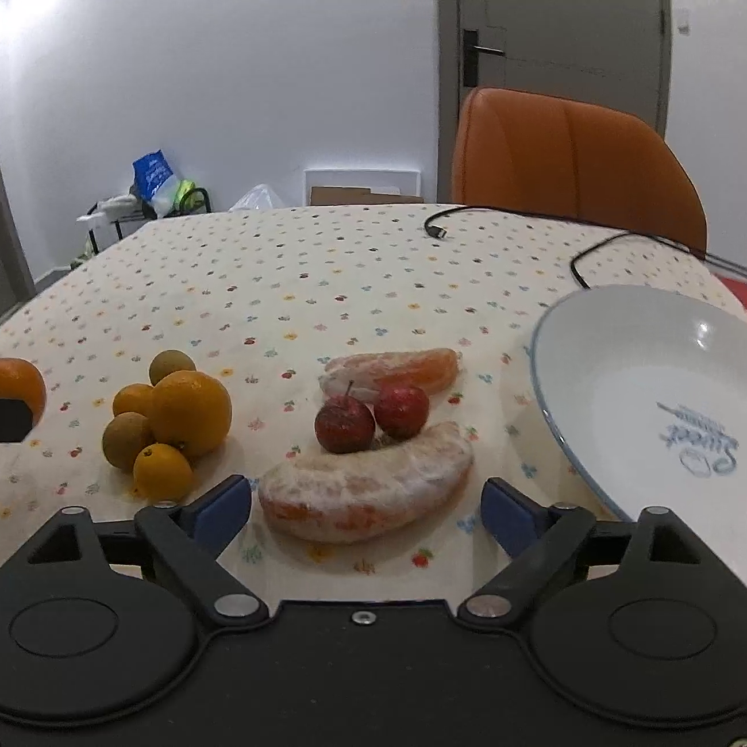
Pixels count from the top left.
If the white plate at <672, 403> were pushed sideways toward the image's nearest edge, would it go right or left? Answer: right
Imagine wiping the image blank with a sideways stroke beginning at the left border. Does the white plate at <672, 403> vanish ahead of the centre point? Answer: no
